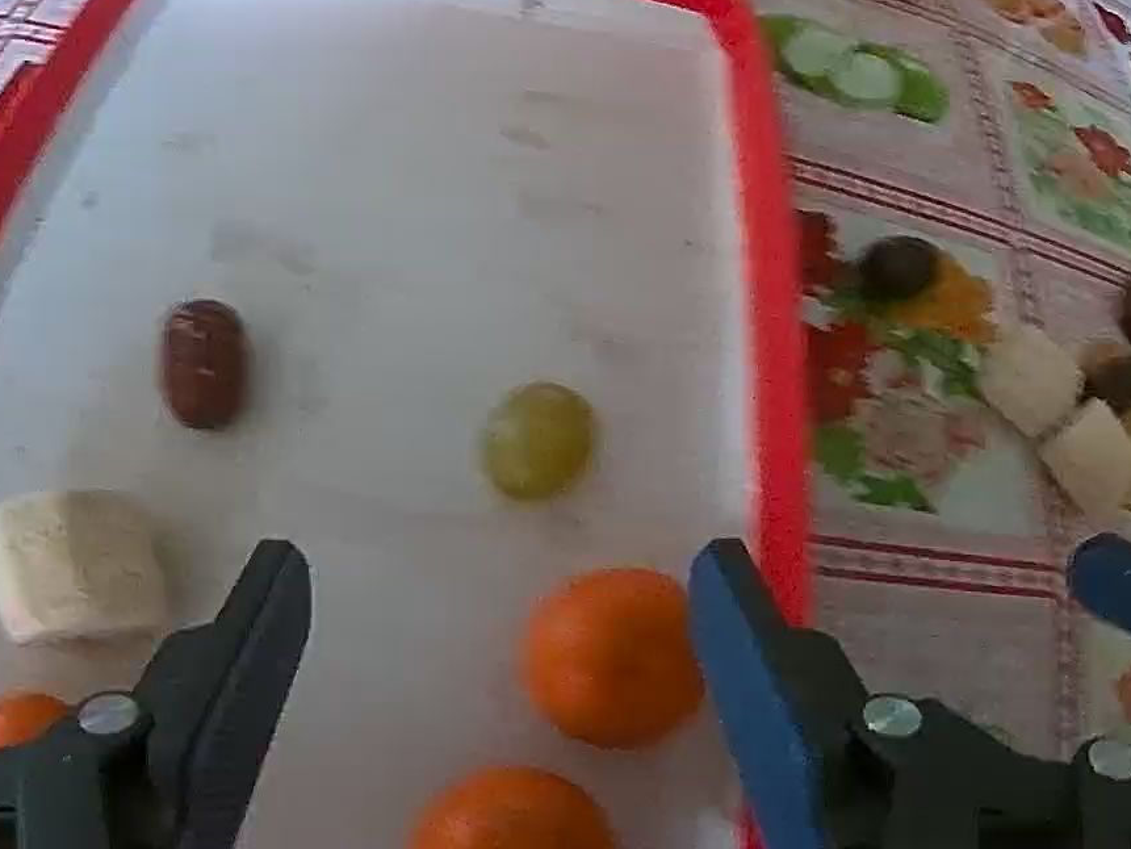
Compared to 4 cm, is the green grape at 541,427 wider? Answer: No
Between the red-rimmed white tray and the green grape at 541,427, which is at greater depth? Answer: red-rimmed white tray
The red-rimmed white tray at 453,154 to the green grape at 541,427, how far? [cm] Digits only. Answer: 9.3
